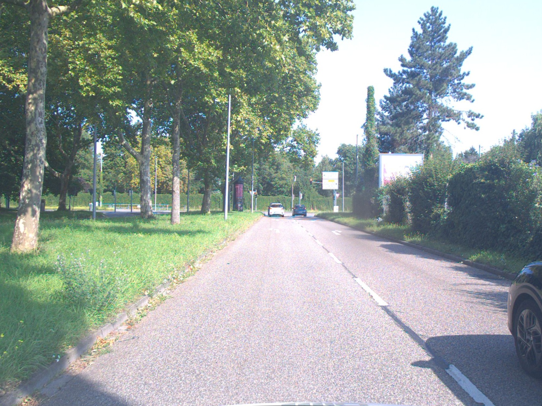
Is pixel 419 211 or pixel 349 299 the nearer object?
pixel 349 299

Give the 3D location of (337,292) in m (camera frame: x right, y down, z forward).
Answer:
(1.15, 1.48, 9.45)

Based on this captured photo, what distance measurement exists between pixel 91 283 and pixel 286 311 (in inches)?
108

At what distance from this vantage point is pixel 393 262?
573 inches

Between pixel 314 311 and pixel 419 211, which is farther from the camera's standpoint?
pixel 419 211

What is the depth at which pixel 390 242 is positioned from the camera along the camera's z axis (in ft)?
71.0

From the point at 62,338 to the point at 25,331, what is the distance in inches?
12.9

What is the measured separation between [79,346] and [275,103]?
42144mm

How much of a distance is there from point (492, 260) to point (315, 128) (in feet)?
181

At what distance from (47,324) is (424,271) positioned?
9421 mm

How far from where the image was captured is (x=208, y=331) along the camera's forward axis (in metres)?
6.70

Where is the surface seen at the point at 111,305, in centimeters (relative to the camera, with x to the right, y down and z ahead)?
(-186, 115, 652)

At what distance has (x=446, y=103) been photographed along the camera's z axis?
1931 inches

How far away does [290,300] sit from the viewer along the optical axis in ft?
29.0

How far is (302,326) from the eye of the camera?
683 centimetres

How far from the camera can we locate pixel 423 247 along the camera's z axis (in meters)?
19.3

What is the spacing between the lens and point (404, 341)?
20.5 feet

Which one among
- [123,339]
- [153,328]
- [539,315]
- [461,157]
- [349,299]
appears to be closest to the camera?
[539,315]

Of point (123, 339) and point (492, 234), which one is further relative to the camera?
point (492, 234)

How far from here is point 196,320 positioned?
7.31 m

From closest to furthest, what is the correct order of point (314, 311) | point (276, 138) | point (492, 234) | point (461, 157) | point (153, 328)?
1. point (153, 328)
2. point (314, 311)
3. point (492, 234)
4. point (461, 157)
5. point (276, 138)

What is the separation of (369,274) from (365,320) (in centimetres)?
478

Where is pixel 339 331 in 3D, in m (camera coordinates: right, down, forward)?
(0.84, 1.50, 6.65)
